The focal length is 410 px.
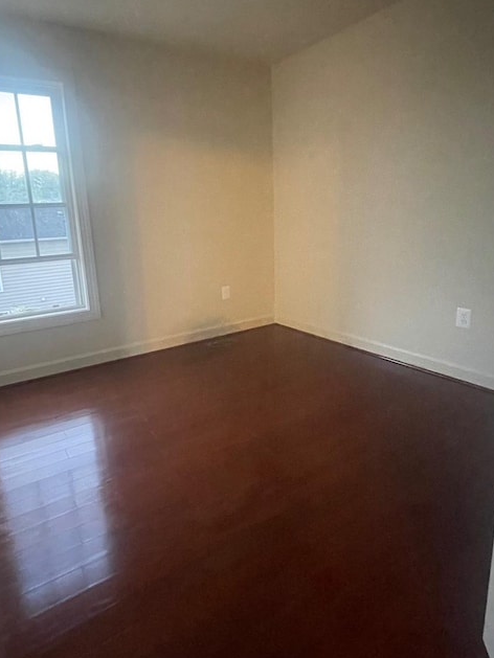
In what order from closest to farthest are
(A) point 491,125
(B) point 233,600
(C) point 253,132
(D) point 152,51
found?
(B) point 233,600 < (A) point 491,125 < (D) point 152,51 < (C) point 253,132

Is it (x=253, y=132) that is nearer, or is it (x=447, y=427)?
(x=447, y=427)

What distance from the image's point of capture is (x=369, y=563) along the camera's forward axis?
145 centimetres

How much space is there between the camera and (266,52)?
3.27 metres

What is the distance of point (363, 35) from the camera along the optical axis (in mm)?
2816

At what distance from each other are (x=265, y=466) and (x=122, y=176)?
93.7 inches

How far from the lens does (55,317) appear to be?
3042 mm

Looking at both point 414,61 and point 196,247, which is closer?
point 414,61

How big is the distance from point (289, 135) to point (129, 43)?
4.88 ft

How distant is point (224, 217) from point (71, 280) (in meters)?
1.44

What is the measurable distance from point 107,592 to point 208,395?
4.68ft

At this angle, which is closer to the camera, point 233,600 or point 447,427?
point 233,600

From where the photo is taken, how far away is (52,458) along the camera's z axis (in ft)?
6.74

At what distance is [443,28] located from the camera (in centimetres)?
242

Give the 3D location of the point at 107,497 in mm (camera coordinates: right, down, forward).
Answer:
(-601, 715, 1772)

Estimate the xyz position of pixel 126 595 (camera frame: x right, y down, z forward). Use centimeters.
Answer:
(-38, 84, 133)

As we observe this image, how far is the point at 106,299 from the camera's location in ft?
10.6

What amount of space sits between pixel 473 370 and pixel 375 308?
807mm

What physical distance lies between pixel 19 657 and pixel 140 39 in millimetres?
3509

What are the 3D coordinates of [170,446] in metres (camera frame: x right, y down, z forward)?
(-0.40, 0.60, 2.15)

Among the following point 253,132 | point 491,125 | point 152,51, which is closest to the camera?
point 491,125

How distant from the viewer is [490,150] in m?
2.41

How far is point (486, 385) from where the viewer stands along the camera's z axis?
2717mm
